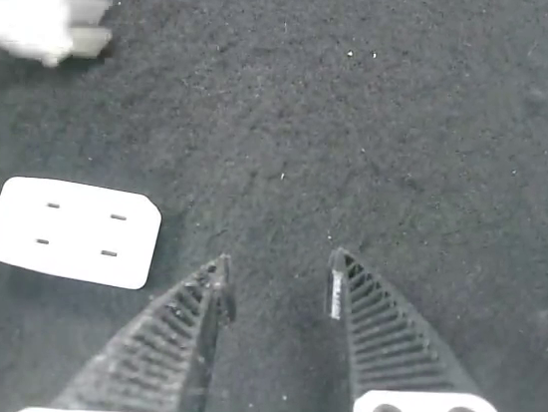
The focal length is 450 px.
Q: Compared with the surface at 132,10, is the surface at 237,358 closer to the camera?
(A) No (B) Yes
A: B
Q: What's the spatial distance between the surface at 464,275 and the surface at 534,129?
(A) 97 millimeters (B) 69 millimeters (C) 49 millimeters (D) 35 millimeters
A: B
Q: What is the depth value of the surface at 464,275?
(A) 168 millimeters (B) 347 millimeters
A: A
Q: How far is the surface at 233,6 from me, looking through this camera?
(A) 91 millimeters (B) 389 millimeters (C) 188 millimeters (D) 803 millimeters
A: C
Q: How far does the camera sit from the surface at 534,129?
(A) 185 millimeters (B) 128 millimeters (C) 388 millimeters (D) 268 millimeters
A: A
Q: Using depth, how far is the surface at 237,358 from the surface at 265,49?
(A) 232 millimeters (B) 120 millimeters
A: B
Q: From the camera, how far is the surface at 252,164?
(A) 108 millimeters (B) 172 millimeters
A: B
